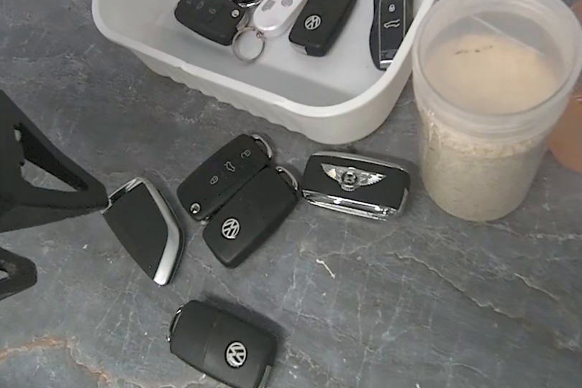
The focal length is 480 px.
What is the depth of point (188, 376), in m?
0.295
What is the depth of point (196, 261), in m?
0.326
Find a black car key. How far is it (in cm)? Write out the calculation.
Location: (225, 345)
Opposite edges: (172, 320), (269, 369)
Size in pixels = √((269 - 172)² + (369 - 320)²) = 109 px
True size ≈ 6.6 cm
Distance from the camera = focal length · true size / size in pixels = 480 · 6.6 / 109 = 29.1 cm
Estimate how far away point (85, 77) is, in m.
0.428
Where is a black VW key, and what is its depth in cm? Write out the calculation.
Location: (215, 181)
Opposite edges: (184, 209), (263, 138)
Size in pixels = √((263 - 184)² + (209 - 138)²) = 106 px
True size ≈ 6.9 cm
Distance from the camera = focal length · true size / size in pixels = 480 · 6.9 / 106 = 31.2 cm
